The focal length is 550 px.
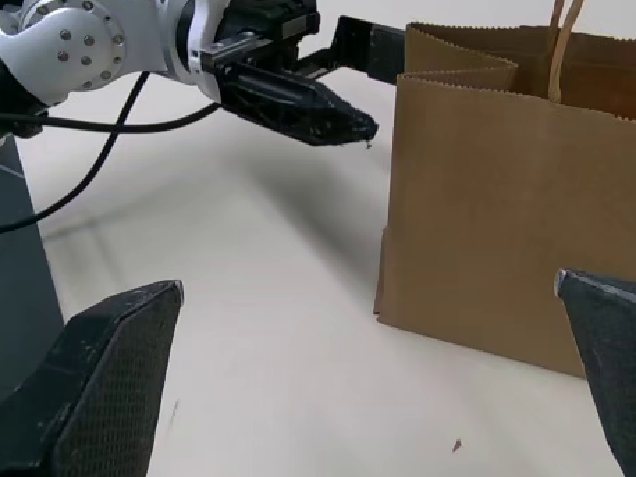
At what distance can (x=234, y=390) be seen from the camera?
0.299 metres

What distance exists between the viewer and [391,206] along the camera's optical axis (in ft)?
0.818

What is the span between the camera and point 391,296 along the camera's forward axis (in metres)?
0.291

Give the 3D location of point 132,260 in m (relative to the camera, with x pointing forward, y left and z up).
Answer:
(0.362, 0.122, -0.015)

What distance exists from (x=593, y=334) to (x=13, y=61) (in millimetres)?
311

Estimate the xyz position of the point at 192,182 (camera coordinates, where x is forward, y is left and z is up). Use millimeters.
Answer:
(399, 91, 41)

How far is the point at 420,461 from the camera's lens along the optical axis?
0.262 metres

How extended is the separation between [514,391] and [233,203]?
0.217 metres

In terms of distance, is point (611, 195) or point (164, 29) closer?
point (611, 195)

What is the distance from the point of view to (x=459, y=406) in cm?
27.7

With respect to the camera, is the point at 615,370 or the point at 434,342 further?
the point at 434,342

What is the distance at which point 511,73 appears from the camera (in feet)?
0.760

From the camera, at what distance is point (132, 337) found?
7.8 centimetres

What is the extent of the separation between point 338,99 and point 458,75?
51 millimetres

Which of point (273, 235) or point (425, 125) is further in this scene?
point (273, 235)

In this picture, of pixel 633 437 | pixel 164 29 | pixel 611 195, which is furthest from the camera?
pixel 164 29

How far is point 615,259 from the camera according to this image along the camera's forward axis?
0.215 meters

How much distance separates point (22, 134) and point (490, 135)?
27.0 cm

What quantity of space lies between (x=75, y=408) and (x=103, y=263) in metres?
0.324

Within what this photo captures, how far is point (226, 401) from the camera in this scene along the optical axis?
0.296 m

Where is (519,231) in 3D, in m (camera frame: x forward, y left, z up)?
(0.227, -0.084, 0.003)

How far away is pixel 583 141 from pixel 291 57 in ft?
0.498

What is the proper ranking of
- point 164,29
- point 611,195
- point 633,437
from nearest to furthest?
point 633,437
point 611,195
point 164,29
